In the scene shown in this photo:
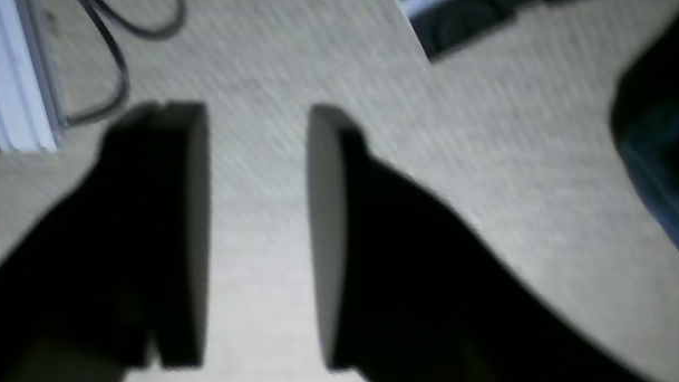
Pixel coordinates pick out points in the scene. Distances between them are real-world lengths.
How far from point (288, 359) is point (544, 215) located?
0.471 m

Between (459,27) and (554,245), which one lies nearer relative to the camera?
(459,27)

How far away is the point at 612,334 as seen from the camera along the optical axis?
44.74 inches

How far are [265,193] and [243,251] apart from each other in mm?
110

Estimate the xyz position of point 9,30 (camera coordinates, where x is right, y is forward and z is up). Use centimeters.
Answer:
(-31.8, 55.4, 15.5)

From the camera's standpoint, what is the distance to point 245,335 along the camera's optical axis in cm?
98.3

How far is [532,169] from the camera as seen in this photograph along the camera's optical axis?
33.72 inches

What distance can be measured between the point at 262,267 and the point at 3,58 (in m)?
0.457

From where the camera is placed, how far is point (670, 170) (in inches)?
26.09

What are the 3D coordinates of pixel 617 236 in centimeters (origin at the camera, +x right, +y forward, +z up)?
(40.5, 96.8, -6.8)

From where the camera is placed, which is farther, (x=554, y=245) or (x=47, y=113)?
(x=554, y=245)

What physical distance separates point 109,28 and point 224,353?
1.930 ft

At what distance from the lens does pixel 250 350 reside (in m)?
1.007

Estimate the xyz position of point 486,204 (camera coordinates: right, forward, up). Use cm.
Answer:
(20.0, 88.5, -2.0)

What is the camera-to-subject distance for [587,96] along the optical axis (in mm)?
790

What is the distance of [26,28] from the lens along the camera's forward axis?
561 mm

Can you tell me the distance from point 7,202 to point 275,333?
1.505 feet

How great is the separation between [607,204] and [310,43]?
0.508 metres

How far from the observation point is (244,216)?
2.685 ft

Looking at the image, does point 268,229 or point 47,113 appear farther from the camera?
point 268,229

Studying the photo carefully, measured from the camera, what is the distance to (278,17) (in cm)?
65.0
